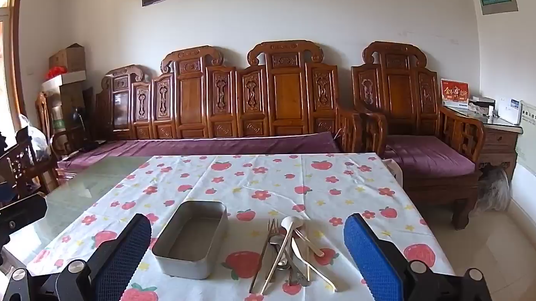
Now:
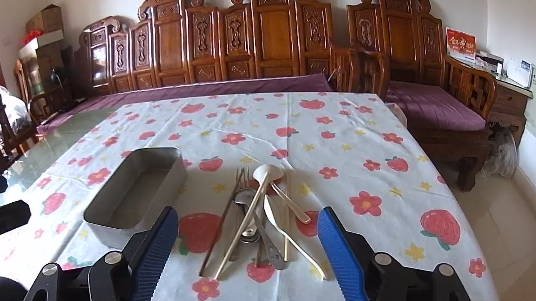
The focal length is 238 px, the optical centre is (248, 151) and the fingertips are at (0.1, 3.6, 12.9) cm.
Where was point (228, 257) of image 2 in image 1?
[268, 280]
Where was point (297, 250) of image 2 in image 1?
[316, 273]
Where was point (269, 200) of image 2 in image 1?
[295, 241]
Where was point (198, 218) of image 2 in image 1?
[242, 255]
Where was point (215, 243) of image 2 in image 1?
[258, 271]
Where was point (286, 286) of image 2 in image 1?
[309, 297]
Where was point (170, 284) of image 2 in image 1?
[227, 300]
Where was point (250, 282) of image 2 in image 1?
[285, 295]
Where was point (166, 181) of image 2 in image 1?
[218, 229]
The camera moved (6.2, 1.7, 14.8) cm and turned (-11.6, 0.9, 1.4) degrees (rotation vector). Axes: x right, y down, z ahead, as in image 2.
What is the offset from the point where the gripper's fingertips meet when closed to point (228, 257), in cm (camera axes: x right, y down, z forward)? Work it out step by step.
Same point in image 1: (268, 280)
Lens distortion: too large to triangulate
Depth by eye ≈ 28.4 cm
Right of the camera ≈ -2.6 cm
Down from the camera ≈ 13.8 cm
Offset = (right, down, depth) - fingertips = (-2.6, 13.8, 28.4) - (0.1, 3.6, 12.9) = (-2.7, 10.2, 15.5) cm
Between the fingers? no
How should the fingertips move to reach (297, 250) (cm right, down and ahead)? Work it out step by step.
Same point in image 1: (316, 273)
Lens distortion: too large to triangulate
Depth by eye ≈ 28.9 cm
Right of the camera ≈ 6.5 cm
Down from the camera ≈ 13.1 cm
Offset = (right, down, depth) - fingertips = (6.5, 13.1, 28.9) - (0.1, 3.6, 12.9) = (6.4, 9.5, 16.0) cm
Between the fingers? no
